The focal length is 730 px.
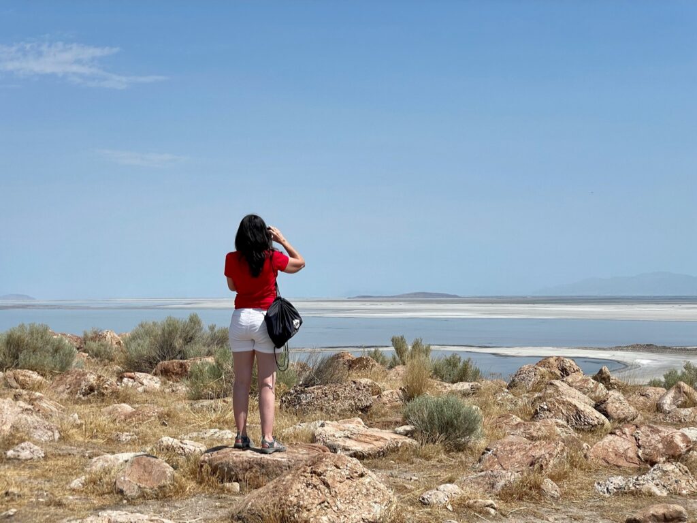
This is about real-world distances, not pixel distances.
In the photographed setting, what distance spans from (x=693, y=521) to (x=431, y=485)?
201 cm

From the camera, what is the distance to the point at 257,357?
6.03 meters

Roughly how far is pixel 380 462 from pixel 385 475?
1.50 feet

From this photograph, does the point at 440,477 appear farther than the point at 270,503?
Yes

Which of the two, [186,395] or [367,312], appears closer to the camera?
[186,395]

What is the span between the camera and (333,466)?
487 centimetres

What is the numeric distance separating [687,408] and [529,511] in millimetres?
6253

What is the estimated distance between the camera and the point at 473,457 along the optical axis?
7422mm

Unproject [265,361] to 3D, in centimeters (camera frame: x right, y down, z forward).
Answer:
(-69, 83, 603)

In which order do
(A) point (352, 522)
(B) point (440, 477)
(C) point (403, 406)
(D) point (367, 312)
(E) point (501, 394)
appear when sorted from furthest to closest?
1. (D) point (367, 312)
2. (E) point (501, 394)
3. (C) point (403, 406)
4. (B) point (440, 477)
5. (A) point (352, 522)

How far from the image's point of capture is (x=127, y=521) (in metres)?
4.29

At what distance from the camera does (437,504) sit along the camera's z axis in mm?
5500

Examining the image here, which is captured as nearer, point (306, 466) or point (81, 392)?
point (306, 466)

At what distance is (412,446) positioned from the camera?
291 inches

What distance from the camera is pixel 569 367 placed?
14.0m

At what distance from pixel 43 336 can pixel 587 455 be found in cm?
950

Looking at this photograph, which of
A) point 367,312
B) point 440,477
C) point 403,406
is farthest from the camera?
point 367,312

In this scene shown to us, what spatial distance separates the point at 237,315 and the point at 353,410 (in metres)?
3.78

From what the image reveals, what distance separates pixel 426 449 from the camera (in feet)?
24.2

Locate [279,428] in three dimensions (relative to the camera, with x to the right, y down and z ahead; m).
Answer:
(-0.77, 1.86, 8.10)

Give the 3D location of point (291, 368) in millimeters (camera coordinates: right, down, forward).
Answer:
(-910, 1717, 11641)

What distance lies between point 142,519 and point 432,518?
203cm

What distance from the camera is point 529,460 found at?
6.53 metres
